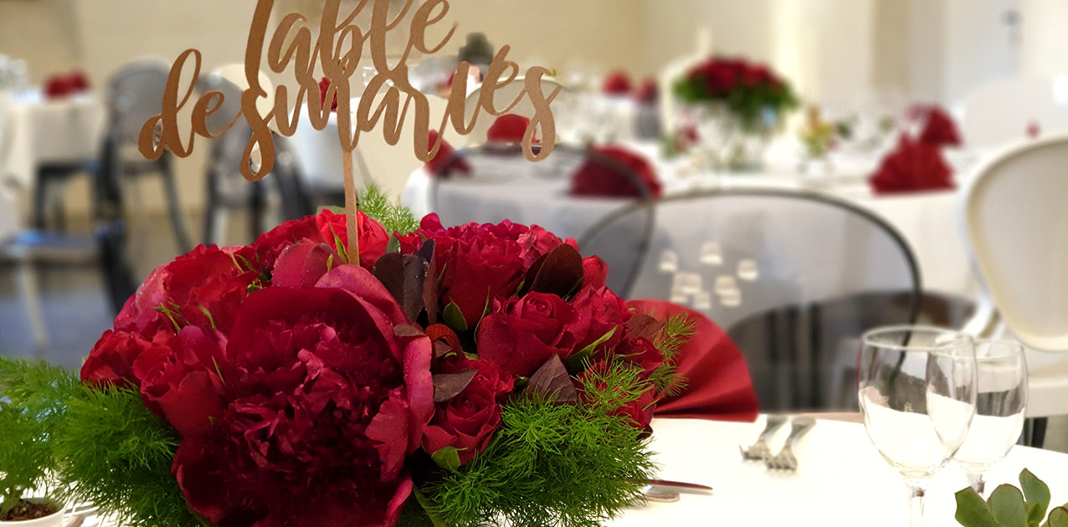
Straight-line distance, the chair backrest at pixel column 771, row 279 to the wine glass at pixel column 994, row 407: 788 millimetres.
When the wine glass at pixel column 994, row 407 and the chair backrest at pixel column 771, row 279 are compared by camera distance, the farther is the chair backrest.
